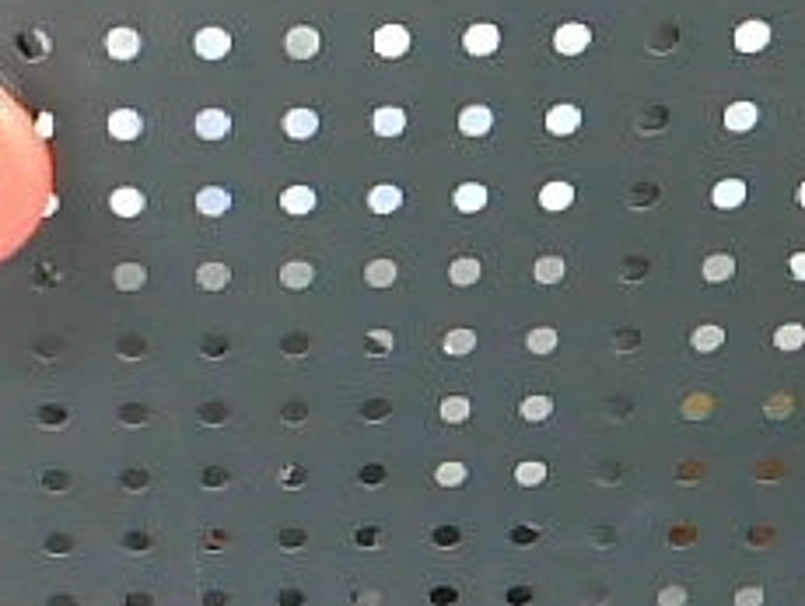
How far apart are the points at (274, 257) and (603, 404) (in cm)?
7.3
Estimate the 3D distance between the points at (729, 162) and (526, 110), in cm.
4.0
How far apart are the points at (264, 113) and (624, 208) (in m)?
0.070
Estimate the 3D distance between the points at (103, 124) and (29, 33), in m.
0.021
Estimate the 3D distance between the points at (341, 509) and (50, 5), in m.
0.121
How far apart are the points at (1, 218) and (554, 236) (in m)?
0.103
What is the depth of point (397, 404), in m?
0.336
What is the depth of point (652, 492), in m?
0.348
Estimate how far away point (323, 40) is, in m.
0.302
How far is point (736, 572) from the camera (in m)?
0.358
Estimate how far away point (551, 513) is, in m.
0.348
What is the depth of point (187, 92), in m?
0.306
